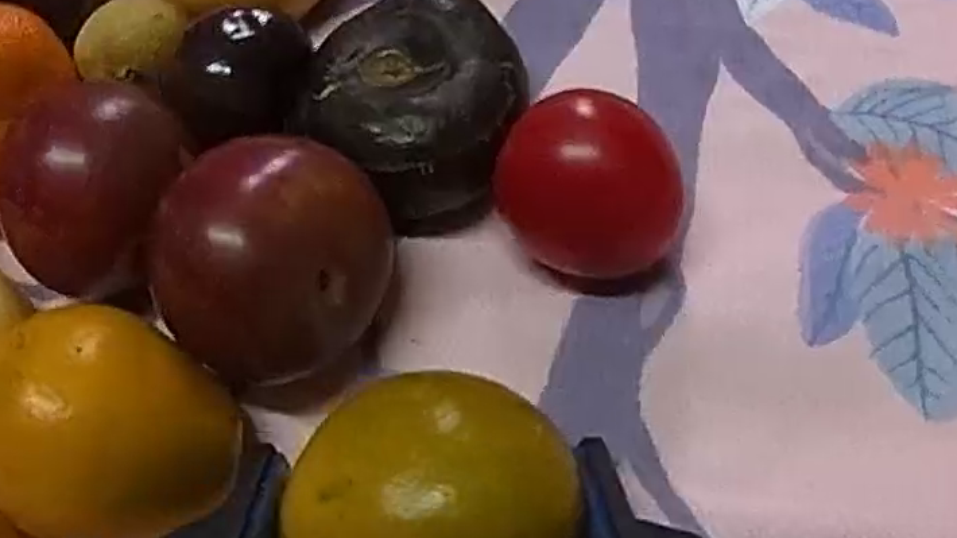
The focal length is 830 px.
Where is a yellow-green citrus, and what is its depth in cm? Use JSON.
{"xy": [431, 513], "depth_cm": 9.3}
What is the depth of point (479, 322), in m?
0.143
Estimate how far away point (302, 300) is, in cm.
12.1
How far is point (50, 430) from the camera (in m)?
0.104
